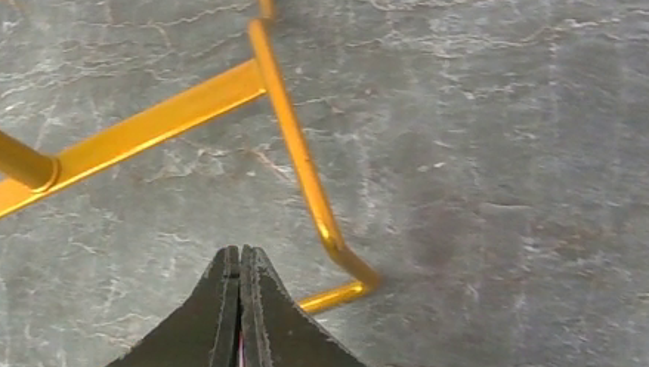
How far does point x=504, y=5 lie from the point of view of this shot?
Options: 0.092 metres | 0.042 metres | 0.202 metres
0.202 metres
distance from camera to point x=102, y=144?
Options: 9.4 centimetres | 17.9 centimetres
17.9 centimetres
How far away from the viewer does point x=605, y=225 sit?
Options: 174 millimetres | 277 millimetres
174 millimetres
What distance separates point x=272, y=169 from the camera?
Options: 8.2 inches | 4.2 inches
8.2 inches
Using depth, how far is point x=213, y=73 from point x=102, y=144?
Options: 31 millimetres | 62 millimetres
62 millimetres
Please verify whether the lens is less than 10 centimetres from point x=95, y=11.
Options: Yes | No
No
